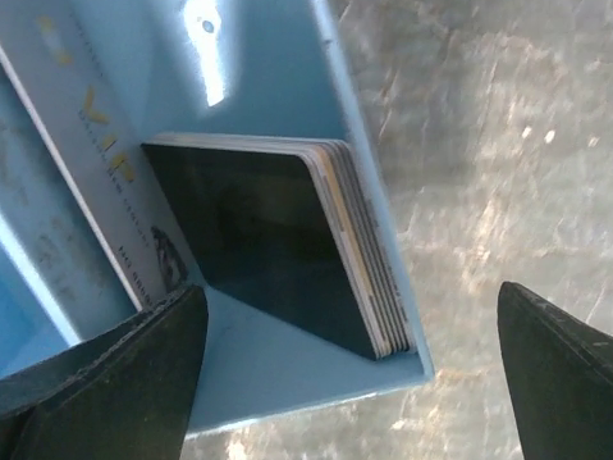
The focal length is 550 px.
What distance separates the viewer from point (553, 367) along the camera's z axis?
10.2cm

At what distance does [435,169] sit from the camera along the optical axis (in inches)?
6.93

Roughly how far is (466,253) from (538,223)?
2.6 cm

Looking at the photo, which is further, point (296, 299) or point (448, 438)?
point (448, 438)

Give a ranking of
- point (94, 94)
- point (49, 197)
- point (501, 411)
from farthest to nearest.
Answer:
point (501, 411) → point (94, 94) → point (49, 197)

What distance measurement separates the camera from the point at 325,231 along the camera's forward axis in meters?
0.135

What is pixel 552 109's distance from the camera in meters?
0.163

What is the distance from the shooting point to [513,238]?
18.4cm

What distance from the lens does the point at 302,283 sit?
0.489ft

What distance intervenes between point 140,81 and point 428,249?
0.351ft

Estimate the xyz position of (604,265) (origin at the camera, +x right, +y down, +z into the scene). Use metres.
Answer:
(0.105, 0.013, 0.185)

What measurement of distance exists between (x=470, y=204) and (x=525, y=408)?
78 mm

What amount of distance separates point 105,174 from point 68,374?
0.255 ft

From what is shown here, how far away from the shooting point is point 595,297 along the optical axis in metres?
0.191

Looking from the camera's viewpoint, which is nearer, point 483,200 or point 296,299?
point 296,299

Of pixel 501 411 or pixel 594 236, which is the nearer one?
pixel 594 236

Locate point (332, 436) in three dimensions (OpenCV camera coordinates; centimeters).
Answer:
(1.1, 8.8, 23.5)

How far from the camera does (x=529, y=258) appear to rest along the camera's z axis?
0.187m

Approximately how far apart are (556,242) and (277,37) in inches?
4.48

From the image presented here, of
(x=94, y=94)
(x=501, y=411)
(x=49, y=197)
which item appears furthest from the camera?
(x=501, y=411)

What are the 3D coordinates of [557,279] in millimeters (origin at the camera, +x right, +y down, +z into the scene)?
(89, 18, 189)

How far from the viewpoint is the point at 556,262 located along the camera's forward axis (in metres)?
0.186

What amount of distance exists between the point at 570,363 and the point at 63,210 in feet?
0.400
